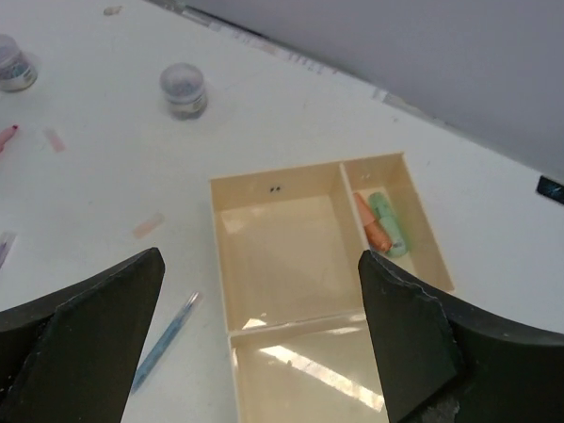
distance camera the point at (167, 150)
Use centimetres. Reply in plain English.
The range from the camera to the point at (167, 150) is 50 cm.

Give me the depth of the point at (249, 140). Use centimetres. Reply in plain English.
From the lens, the point at (249, 140) is about 51 cm away.

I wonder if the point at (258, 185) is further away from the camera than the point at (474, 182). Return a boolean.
false

